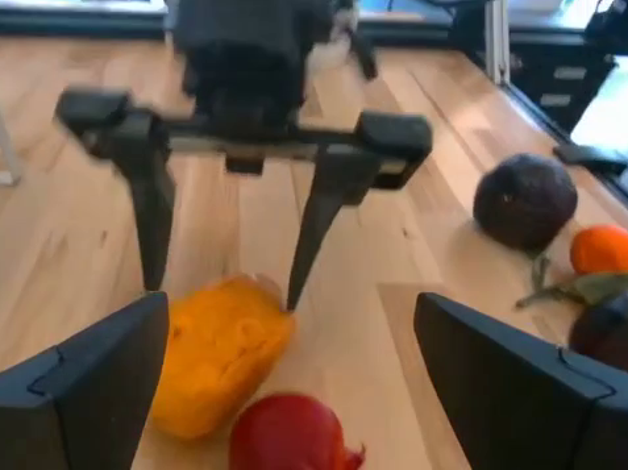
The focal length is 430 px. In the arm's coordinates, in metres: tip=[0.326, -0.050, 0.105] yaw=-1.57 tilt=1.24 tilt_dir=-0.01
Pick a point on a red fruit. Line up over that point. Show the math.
Red fruit: pixel (285, 431)
Going straight down, the gripper lands at: (282, 451)
Error right in the image ≈ 0.002 m
Error up in the image ≈ 0.008 m
Image right, in the arm's axes = (cos(yaw), sin(yaw)) = (cos(-1.57), sin(-1.57)) = (0.001, -1.000)
Image up, in the arm's axes = (-sin(yaw), cos(yaw)) = (1.000, 0.001)
Move = error right · image right + error up · image up = 0.002 · (0.001, -1.000) + 0.008 · (1.000, 0.001) = (0.008, -0.002) m
New position = tip + move = (0.326, -0.050) + (0.008, -0.002) = (0.334, -0.052) m
Distance to move = √(0.008² + (-0.002)²) = 0.008 m
Lined up to begin with (within 0.02 m)? 0.008 < 0.02, so yes
